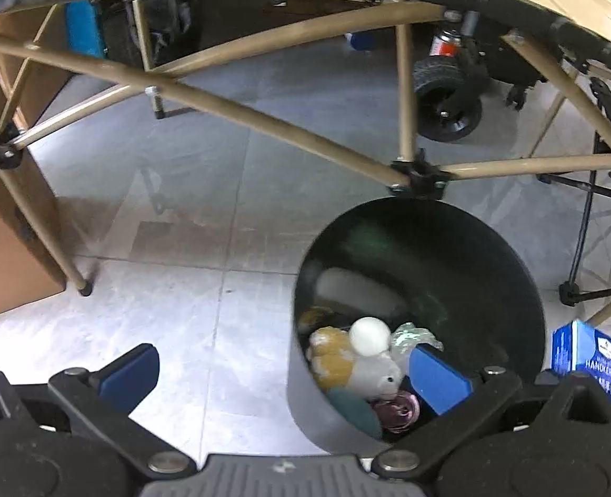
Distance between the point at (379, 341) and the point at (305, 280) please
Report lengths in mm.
About 239 mm.
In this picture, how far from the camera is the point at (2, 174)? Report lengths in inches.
12.5 in or so.
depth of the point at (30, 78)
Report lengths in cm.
69.0 cm, roughly.
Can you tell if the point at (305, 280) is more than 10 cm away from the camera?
Yes
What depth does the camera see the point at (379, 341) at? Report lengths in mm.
It's about 514 mm away.
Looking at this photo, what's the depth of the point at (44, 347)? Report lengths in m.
The point at (44, 347) sits about 0.500 m away.
